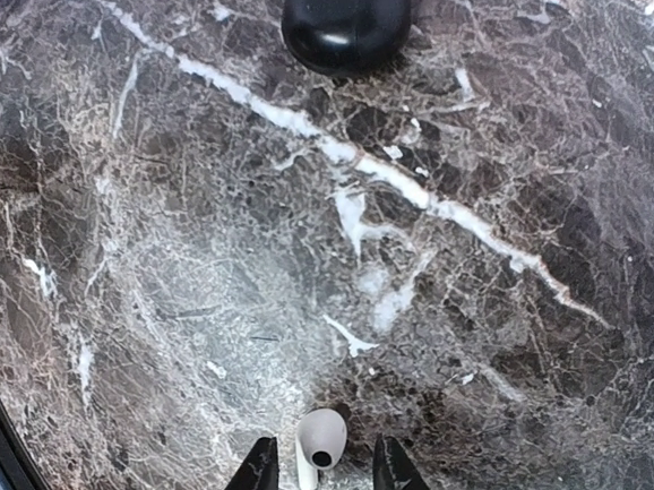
What's the approach distance from the fingertips to the white earbud at (320, 437) (millimetres)? Tell me briefly.

Close to 7 millimetres.

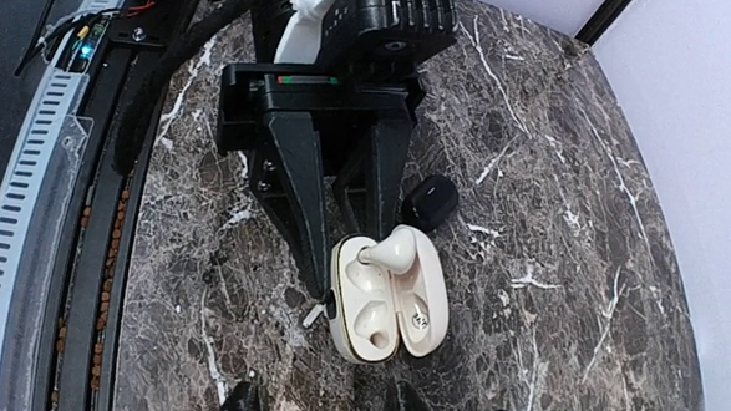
What's the approach distance from the fingertips to the earbud at (395, 254) (millimetres)? Tell me briefly.

Close to 67 millimetres.

